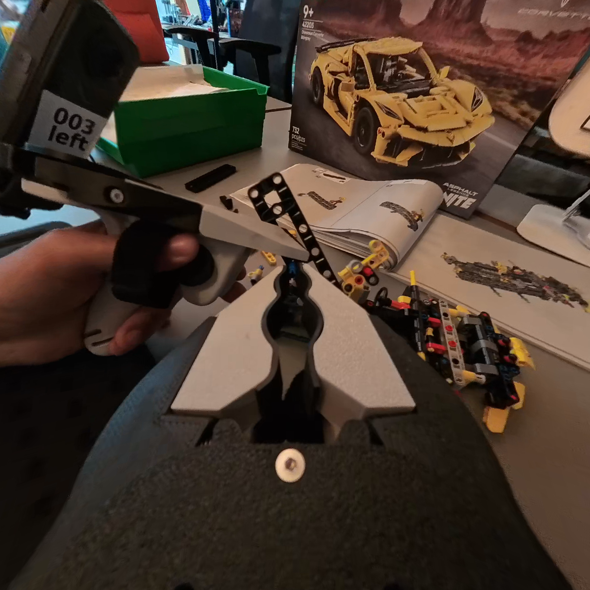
### distance the green bin near <191, 121> and the beam near <296, 216>
Report lengths in metres. Digits only.
0.375

### Which of the small yellow subassembly near <363, 271> and the green bin near <191, 121> is at the front, depth-wise?
small yellow subassembly

### Tell me the distance from the viewpoint to the beam near <296, 216>. Report lengths in metres. Digits only.
0.150

### Which one is more distant from the lens: the spot at <421, 159> or the spot at <194, 248>?
spot at <421, 159>

### Check which of the spot at <391, 208> and the spot at <245, 103> is farther from the camera.
spot at <245, 103>

